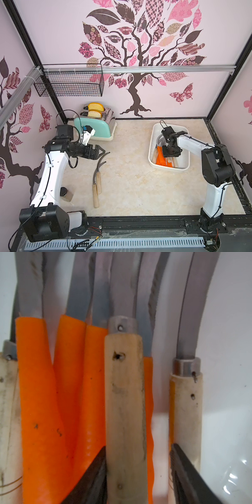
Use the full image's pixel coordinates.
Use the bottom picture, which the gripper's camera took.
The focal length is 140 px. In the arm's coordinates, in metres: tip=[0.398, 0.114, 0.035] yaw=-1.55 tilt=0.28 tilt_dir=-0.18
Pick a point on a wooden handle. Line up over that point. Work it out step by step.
Wooden handle: at (124, 393)
Spot straight below the gripper: (142, 454)
Offset right in the picture ~ -0.010 m
Offset up in the picture ~ 0.047 m
Picture right, in the arm's axes = (cos(yaw), sin(yaw)) = (cos(-1.55), sin(-1.55)) = (0.021, -1.000)
Picture up, in the arm's axes = (-sin(yaw), cos(yaw)) = (1.000, 0.021)
Move = offset right * picture right + offset up * picture up = -0.010 * (0.021, -1.000) + 0.047 * (1.000, 0.021) = (0.047, 0.011) m
Target = tip + move = (0.398, 0.114) + (0.047, 0.011) = (0.445, 0.125) m
Distance to move = sqrt(0.047**2 + 0.011**2) = 0.048 m
Lined up before moving (within 0.02 m)? 0.048 >= 0.02, so no
